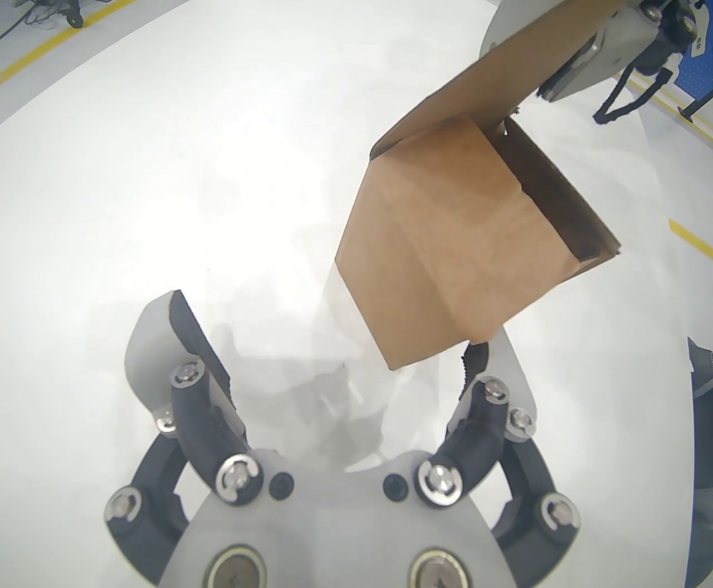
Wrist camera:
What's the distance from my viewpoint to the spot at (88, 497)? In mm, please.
Approximately 107 mm.
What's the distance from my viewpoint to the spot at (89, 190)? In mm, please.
Approximately 159 mm.
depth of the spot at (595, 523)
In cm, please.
Approximately 14.3 cm.
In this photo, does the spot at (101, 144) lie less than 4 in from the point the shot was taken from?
Nope.
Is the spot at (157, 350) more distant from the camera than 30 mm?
Yep.
